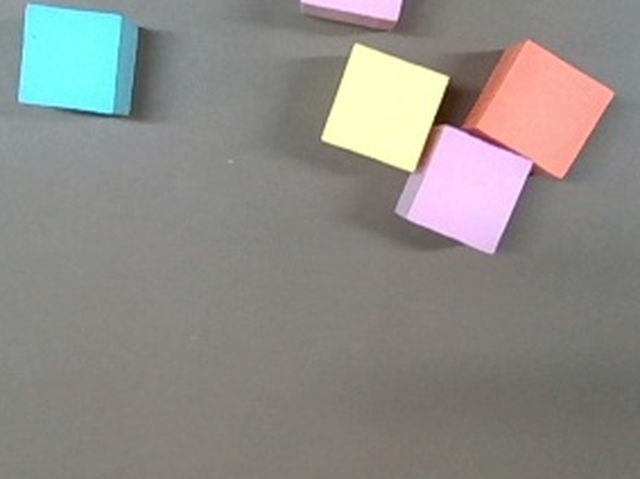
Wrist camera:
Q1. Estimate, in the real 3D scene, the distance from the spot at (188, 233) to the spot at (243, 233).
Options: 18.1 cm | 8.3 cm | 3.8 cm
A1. 3.8 cm

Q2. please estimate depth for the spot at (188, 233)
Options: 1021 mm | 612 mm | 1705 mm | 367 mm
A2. 612 mm

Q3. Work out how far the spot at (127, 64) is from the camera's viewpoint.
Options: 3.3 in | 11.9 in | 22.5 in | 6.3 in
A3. 22.5 in

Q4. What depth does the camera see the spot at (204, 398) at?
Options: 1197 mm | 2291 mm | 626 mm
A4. 626 mm

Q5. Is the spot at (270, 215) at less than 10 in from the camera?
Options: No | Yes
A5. No

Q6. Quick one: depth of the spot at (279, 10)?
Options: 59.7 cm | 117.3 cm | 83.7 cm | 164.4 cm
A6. 59.7 cm

